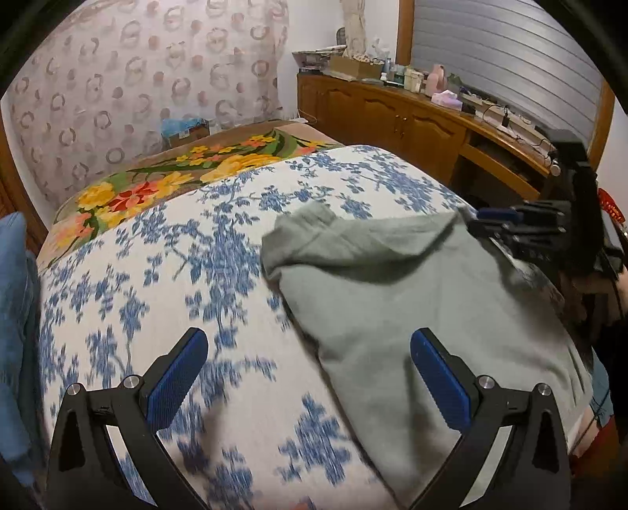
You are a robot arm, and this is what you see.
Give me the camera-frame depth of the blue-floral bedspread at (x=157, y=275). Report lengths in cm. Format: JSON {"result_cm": 18.3}
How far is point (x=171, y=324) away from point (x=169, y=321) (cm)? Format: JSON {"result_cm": 0.4}
